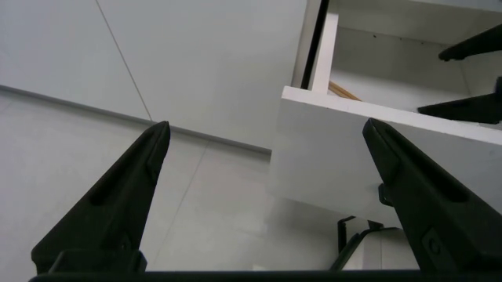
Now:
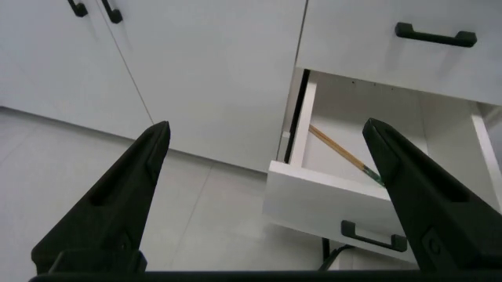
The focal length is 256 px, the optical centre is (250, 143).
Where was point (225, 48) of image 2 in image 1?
out of view
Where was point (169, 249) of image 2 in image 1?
[156, 238]
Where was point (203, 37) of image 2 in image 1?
out of view
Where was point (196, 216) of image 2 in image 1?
[189, 201]
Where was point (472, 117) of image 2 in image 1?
out of view
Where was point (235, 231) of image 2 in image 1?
[234, 218]
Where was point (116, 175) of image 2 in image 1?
on the gripper
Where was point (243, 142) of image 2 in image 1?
[243, 109]
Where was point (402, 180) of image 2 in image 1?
on the gripper
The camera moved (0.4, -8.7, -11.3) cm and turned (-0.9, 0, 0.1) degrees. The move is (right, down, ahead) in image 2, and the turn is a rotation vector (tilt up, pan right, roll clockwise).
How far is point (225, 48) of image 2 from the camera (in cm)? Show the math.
Match in image 1: out of view, so can't triangulate
Depth ~ 47.0 cm
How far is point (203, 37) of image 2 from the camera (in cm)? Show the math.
Match in image 1: out of view, so can't triangulate
Depth ~ 46.4 cm
